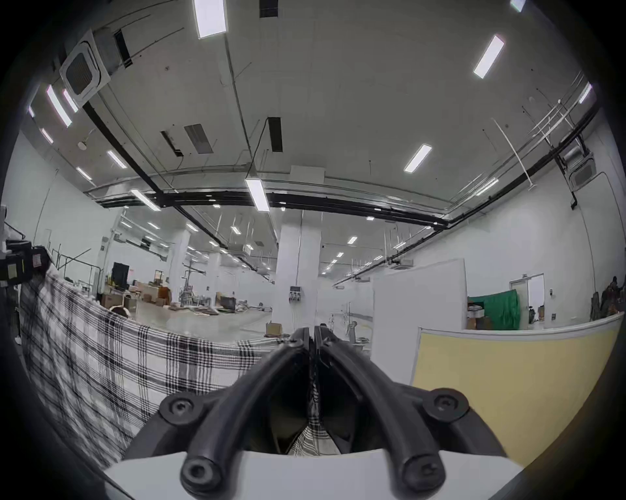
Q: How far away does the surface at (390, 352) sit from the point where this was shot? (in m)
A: 1.34 m
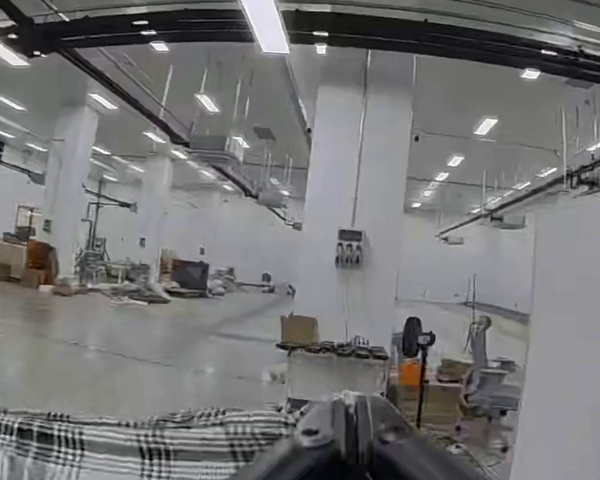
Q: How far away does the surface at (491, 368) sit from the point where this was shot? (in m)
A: 3.65 m
